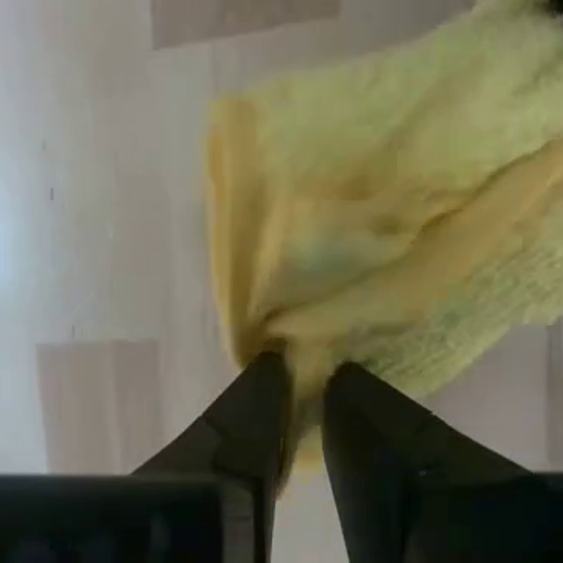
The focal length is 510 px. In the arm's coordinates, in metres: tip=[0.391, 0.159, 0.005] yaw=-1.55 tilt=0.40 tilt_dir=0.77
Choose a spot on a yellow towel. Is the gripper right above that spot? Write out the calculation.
Yellow towel: pixel (457, 174)
Spot straight below the gripper: (309, 355)
Error right in the image ≈ 0.032 m
Error up in the image ≈ 0.041 m
Image right, in the arm's axes = (cos(yaw), sin(yaw)) = (cos(-1.55), sin(-1.55)) = (0.021, -1.000)
Image up, in the arm's axes = (-sin(yaw), cos(yaw)) = (1.000, 0.021)
Move = error right · image right + error up · image up = 0.032 · (0.021, -1.000) + 0.041 · (1.000, 0.021) = (0.042, -0.031) m
Target = tip + move = (0.391, 0.159) + (0.042, -0.031) = (0.433, 0.128) m
Length of the move = √(0.042² + (-0.031)²) = 0.052 m
Lined up (within 0.02 m)? 0.052 ≥ 0.02, so no
